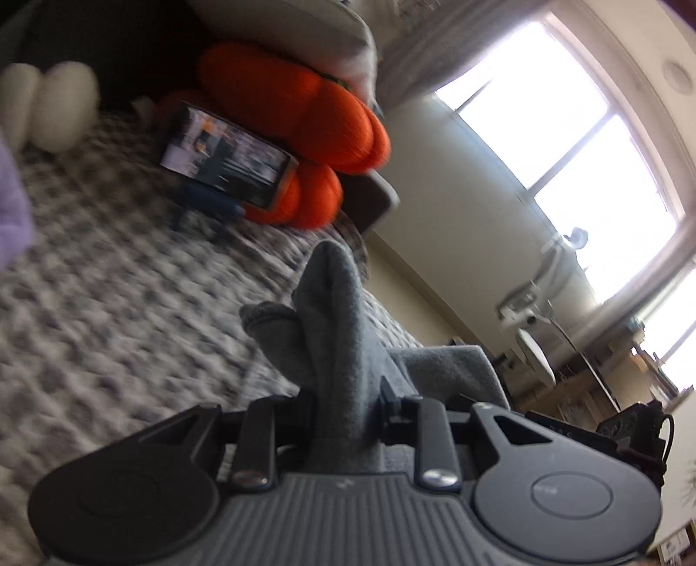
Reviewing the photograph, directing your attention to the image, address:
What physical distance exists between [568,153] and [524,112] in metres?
0.428

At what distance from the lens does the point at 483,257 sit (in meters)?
2.146

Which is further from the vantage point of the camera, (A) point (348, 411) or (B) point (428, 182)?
(B) point (428, 182)

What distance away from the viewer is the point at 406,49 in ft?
5.000

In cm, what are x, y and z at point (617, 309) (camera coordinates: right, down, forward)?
(207.5, 2.3, 181.7)

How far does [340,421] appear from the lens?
103 millimetres

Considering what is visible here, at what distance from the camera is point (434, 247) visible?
219.0 cm

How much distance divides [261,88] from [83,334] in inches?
13.44

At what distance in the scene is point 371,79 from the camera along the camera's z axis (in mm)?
463

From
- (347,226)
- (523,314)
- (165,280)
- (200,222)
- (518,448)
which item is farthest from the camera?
(523,314)

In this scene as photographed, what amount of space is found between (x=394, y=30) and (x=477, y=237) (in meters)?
1.532

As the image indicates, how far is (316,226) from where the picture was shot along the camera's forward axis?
1.664 feet

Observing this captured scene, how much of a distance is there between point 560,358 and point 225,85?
2.602m

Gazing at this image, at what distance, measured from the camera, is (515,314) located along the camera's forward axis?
1.551m

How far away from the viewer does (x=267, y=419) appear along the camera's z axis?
0.085 meters

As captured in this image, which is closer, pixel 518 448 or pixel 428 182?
pixel 518 448

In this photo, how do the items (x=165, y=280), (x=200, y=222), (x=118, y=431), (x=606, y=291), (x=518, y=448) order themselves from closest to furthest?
1. (x=518, y=448)
2. (x=118, y=431)
3. (x=165, y=280)
4. (x=200, y=222)
5. (x=606, y=291)

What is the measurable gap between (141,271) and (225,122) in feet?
0.579

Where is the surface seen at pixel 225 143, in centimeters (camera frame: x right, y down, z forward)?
(-12.6, -17.3, 29.7)

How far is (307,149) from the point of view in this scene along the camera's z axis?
1.353 ft

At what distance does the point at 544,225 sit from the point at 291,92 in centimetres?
223.2

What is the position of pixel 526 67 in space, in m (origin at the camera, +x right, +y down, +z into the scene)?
(1.278, -1.684, 1.541)

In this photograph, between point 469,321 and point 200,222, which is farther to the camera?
point 469,321
